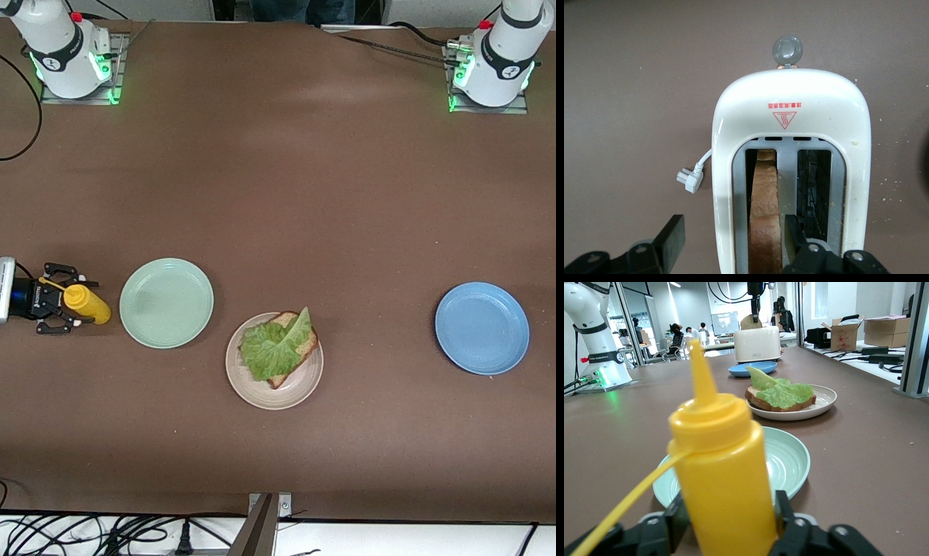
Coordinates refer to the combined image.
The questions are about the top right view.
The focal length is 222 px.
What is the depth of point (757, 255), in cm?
11.9
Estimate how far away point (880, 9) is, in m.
0.280
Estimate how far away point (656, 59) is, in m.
0.339
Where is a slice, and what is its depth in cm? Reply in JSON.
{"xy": [764, 200], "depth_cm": 14.4}
